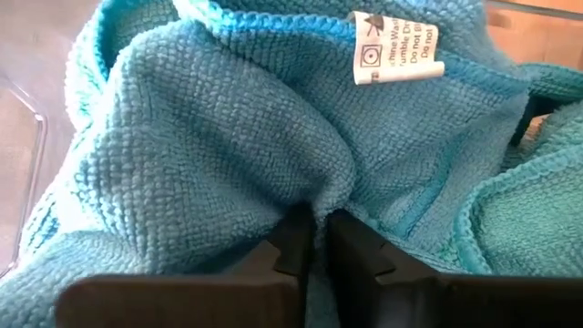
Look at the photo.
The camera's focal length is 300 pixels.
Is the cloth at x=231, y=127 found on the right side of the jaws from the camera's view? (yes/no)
No.
